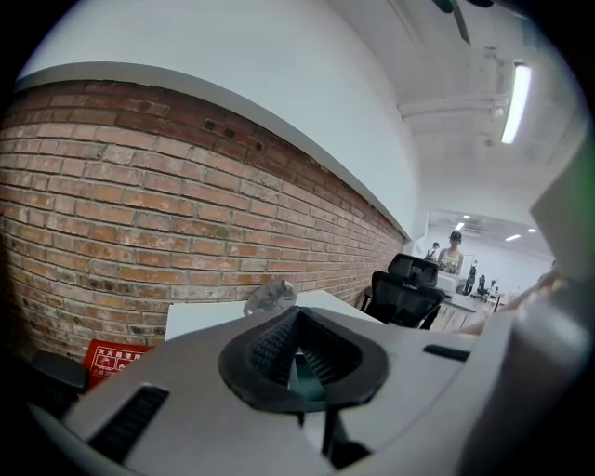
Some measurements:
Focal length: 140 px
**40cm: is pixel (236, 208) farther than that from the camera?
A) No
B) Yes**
B

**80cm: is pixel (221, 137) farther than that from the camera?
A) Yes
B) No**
B

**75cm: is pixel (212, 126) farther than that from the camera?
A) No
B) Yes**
A

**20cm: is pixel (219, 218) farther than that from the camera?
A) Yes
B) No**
A

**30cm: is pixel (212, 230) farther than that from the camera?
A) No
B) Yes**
B

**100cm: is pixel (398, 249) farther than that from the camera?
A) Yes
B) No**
A

